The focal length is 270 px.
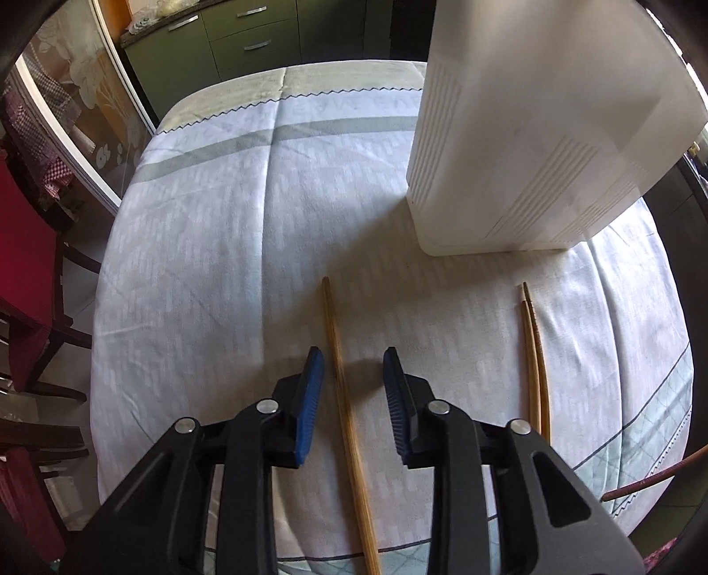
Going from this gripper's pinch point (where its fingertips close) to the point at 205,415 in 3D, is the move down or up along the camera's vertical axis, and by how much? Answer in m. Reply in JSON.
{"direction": "down", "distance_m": 0.031}

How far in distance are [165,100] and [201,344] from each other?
1577mm

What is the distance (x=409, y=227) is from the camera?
0.15 metres

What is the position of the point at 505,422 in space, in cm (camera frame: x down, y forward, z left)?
(7.1, 11.6, -8.2)

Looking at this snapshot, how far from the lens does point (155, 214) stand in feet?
0.53

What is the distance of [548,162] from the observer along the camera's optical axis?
0.07 m

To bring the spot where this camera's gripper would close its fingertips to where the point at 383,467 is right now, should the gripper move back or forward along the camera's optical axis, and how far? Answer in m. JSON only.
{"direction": "back", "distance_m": 0.020}

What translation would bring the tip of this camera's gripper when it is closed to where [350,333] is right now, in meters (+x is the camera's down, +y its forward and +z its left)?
(-0.013, 0.003, 0.001)

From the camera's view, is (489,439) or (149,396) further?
(149,396)

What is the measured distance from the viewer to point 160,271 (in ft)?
0.47

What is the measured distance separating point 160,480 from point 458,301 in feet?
0.49

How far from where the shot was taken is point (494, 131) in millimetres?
62

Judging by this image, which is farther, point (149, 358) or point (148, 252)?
point (148, 252)

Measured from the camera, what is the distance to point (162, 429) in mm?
112

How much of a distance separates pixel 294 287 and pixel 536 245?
14.7 centimetres

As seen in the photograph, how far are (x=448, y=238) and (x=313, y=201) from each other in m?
0.08

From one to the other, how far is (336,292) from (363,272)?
1.8 centimetres

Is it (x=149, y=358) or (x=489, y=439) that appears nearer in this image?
(x=489, y=439)

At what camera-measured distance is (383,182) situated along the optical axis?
166 mm

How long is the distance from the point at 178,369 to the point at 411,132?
230mm

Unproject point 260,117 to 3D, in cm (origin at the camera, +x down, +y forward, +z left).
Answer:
(-15.2, 19.6, 8.1)

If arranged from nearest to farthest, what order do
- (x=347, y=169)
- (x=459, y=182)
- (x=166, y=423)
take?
(x=459, y=182), (x=166, y=423), (x=347, y=169)

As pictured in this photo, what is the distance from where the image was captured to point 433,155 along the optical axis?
0.327 ft

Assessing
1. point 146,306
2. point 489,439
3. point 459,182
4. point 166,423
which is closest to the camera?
point 489,439

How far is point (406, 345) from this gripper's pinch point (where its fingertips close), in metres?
0.03

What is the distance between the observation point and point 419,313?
137 millimetres

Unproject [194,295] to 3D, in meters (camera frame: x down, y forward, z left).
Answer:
(0.003, 0.140, 0.091)
